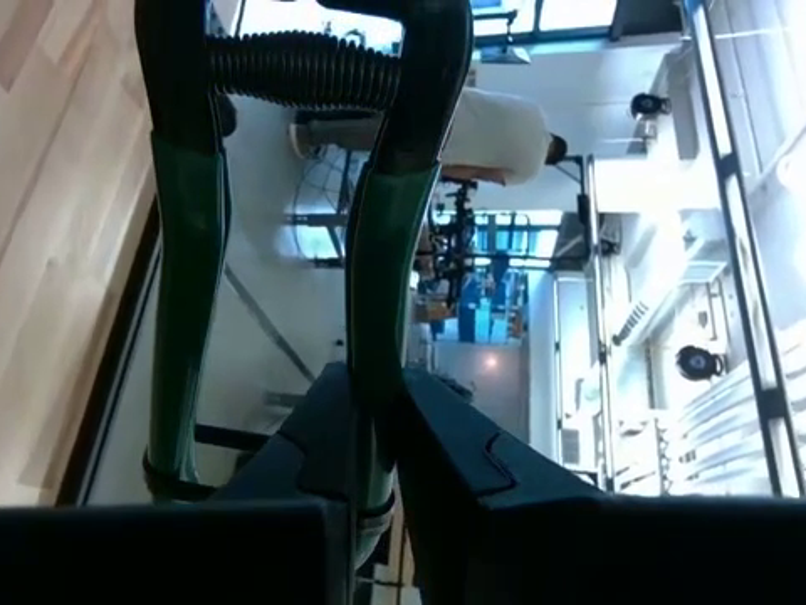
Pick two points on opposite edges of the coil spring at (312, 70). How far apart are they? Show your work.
Actual span ≈ 2.7 cm
Endpoints: (211, 68), (398, 72)
Span in the image = √((398 − 211)² + (72 − 68)²) = 187 px
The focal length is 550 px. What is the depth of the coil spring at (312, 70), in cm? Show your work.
Distance = focal length × actual span / span in the image = 550 × 2.7 / 187 = 7.9 cm
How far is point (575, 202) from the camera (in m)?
4.299
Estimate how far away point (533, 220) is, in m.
4.326
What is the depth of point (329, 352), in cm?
435.5
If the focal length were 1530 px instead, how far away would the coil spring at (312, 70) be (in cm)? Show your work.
Distance = focal length × actual span / span in the image = 1530 × 2.7 / 187 = 22.1 cm
